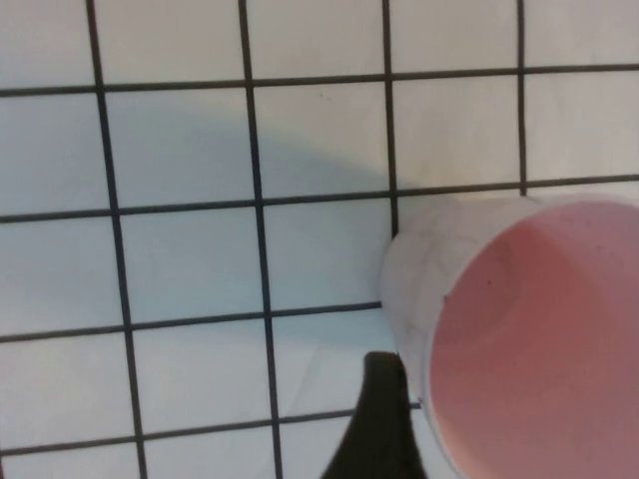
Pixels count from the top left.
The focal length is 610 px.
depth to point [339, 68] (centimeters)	23.3
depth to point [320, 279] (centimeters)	24.0
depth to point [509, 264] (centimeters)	24.6
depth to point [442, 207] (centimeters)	23.4
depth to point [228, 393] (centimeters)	23.9
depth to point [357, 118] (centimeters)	23.6
